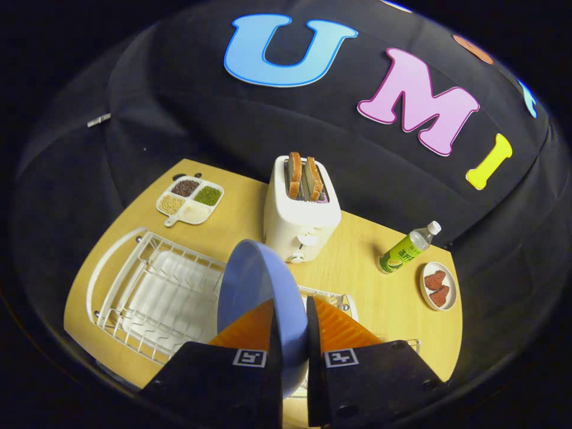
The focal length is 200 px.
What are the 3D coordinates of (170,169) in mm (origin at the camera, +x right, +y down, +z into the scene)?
(-363, -164, 522)

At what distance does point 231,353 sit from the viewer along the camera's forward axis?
0.061m

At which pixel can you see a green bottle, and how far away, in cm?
(407, 249), 37.7 cm

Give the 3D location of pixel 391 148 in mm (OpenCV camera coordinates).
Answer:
(297, -223, 472)

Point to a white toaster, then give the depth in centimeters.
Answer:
[300, 223], 31.1 centimeters

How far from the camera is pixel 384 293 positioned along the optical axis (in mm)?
409

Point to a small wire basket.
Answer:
(338, 297)

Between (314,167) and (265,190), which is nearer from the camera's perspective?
(314,167)

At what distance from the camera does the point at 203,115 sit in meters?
0.480

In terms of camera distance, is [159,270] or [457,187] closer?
[159,270]

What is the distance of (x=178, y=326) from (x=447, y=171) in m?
0.861

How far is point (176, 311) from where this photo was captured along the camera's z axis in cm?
27.0

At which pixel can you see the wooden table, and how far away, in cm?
[364, 286], 41.5 cm

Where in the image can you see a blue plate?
(254,286)

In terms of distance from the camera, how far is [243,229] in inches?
17.49

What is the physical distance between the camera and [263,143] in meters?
0.533

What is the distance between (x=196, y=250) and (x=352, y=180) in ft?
1.619

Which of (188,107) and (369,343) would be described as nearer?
(369,343)

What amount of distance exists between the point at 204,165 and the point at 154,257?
36.8cm

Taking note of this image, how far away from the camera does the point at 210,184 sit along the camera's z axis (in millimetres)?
495

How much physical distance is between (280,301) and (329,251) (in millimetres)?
377

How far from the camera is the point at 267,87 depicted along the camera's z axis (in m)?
0.401

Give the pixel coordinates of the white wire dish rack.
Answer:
[150, 292]
